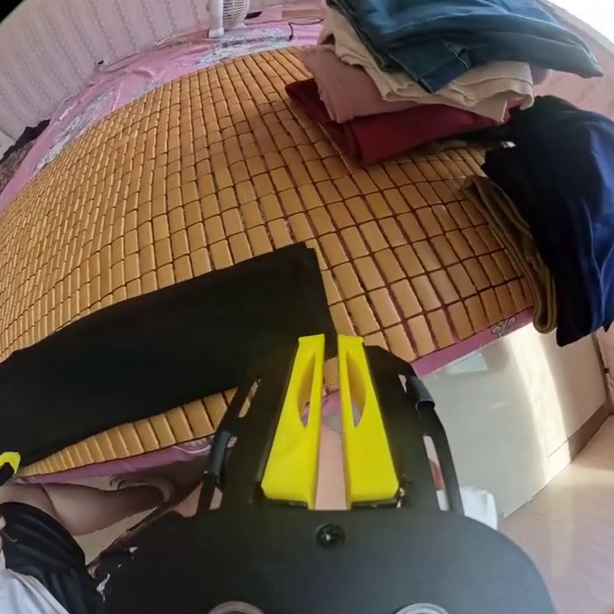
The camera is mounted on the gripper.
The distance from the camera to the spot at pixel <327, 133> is 0.341 m.
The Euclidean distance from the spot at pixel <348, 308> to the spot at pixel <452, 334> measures 0.116 m.
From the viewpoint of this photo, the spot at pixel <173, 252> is 0.294 m away.
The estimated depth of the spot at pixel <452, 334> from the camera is 0.240 m.
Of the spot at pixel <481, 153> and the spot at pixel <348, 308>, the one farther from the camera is the spot at pixel <481, 153>.
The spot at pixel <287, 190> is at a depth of 0.306 m.
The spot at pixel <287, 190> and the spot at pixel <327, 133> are 0.135 m apart.
